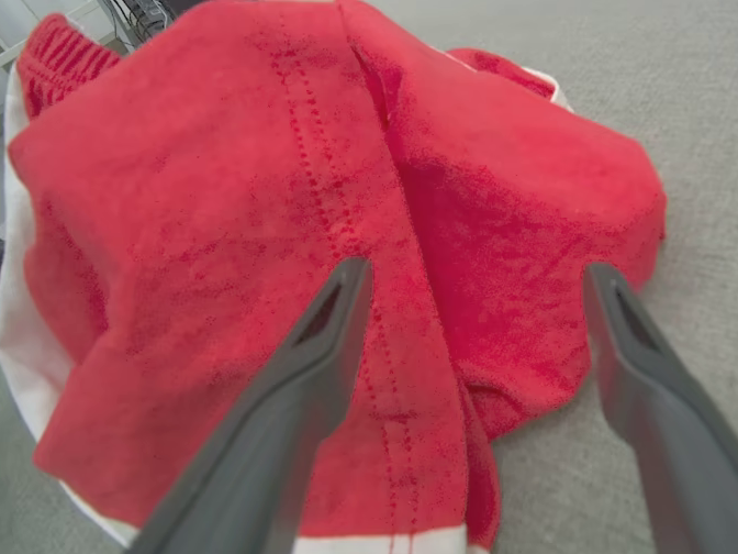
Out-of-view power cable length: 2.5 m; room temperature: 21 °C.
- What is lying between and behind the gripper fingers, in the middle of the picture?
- A crumpled piece of clothing
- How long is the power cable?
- The power cable is 2.5 m long.
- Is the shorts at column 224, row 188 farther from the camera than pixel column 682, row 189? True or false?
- False
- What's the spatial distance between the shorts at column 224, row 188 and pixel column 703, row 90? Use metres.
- About 0.184m
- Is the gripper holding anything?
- No, its fingers are open and nothing is gripped between them.
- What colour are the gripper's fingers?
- The gripper's fingers are grey.
